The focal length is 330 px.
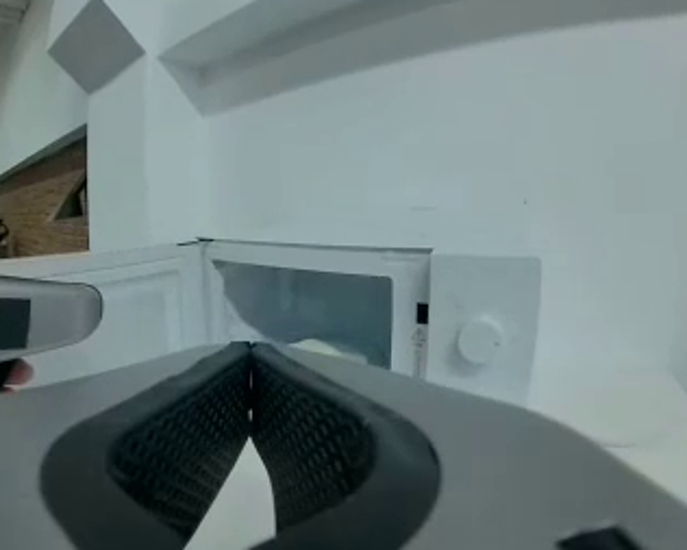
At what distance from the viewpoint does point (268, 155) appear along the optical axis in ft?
2.377

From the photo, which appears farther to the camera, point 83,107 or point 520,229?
point 83,107

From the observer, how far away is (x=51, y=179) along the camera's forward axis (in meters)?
1.424

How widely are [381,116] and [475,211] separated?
24.9 cm

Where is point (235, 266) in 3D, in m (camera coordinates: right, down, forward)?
(-0.178, -0.010, 0.538)

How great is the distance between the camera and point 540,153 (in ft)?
1.657

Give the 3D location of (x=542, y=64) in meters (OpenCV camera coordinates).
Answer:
(0.357, -0.322, 0.460)

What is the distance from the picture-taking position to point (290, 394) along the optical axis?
0.313 ft

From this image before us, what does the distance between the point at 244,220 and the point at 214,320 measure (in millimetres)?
369

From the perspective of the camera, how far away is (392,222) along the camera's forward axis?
2.099 feet

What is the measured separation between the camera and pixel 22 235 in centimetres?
184.0

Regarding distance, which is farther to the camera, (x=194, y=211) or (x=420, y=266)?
(x=194, y=211)

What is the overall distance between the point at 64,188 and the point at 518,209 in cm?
200.2

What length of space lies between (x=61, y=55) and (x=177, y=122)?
1.689 ft

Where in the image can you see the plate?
[318,353]

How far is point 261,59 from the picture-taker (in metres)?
0.668

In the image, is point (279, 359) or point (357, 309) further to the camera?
point (357, 309)

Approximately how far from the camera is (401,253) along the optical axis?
0.348 metres
